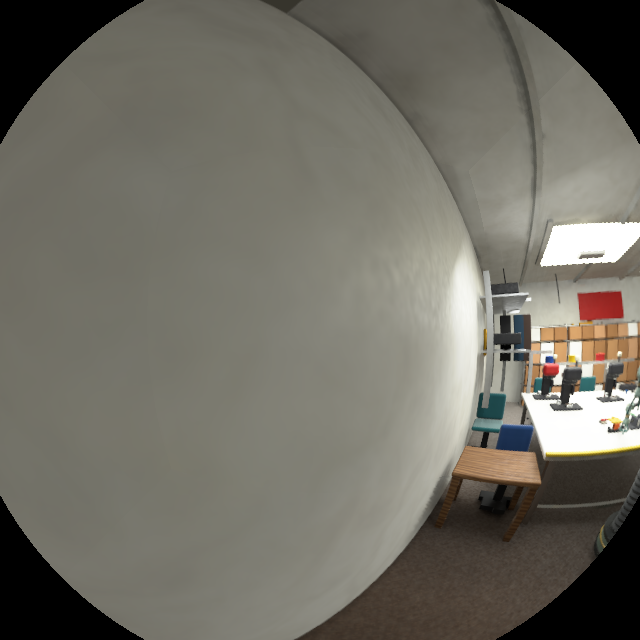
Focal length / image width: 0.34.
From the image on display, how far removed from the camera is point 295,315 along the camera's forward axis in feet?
1.256

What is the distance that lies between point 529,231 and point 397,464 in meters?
4.140

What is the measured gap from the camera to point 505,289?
261.3cm

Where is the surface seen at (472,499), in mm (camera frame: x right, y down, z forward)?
(1637, 1926, 1380)

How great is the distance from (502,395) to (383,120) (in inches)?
144.06

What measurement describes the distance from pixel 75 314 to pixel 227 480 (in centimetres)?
32.4

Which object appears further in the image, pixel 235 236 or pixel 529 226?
pixel 529 226

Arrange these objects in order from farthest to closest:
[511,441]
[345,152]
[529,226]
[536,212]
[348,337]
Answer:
[529,226]
[536,212]
[511,441]
[345,152]
[348,337]

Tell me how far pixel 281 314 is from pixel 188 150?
1.079ft

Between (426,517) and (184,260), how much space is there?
246.0 centimetres

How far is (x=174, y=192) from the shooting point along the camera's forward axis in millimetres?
231

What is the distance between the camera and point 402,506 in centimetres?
77.5

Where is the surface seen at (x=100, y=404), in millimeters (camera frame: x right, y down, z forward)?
(-269, 104, 158)

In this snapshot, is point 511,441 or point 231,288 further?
point 511,441

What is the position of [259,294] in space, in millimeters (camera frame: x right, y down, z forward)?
(-95, -40, 335)

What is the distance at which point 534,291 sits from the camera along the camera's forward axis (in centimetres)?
430.2

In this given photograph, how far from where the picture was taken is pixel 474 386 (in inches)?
98.16

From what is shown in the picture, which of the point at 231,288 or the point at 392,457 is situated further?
the point at 392,457

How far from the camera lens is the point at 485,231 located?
273.7 cm

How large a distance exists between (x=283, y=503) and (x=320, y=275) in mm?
476

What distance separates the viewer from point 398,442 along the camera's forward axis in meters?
0.672

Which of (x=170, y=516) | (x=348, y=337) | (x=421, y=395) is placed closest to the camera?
(x=170, y=516)

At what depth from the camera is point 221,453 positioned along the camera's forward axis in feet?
0.880
